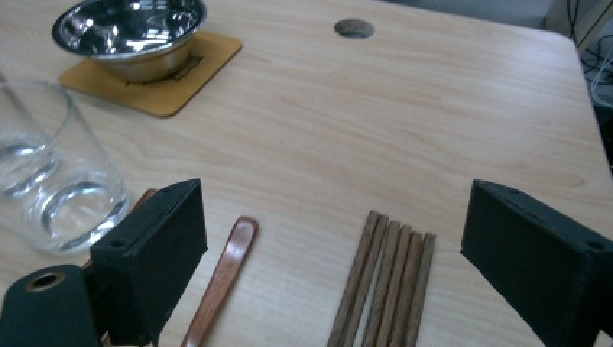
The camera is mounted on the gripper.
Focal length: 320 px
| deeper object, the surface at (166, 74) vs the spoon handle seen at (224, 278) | The surface at (166, 74) |
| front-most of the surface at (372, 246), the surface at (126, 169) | The surface at (372, 246) |
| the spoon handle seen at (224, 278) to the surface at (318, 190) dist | 9.0 centimeters |
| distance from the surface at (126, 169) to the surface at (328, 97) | 18.5 centimeters |
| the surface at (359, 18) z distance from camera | 39.7 centimeters |
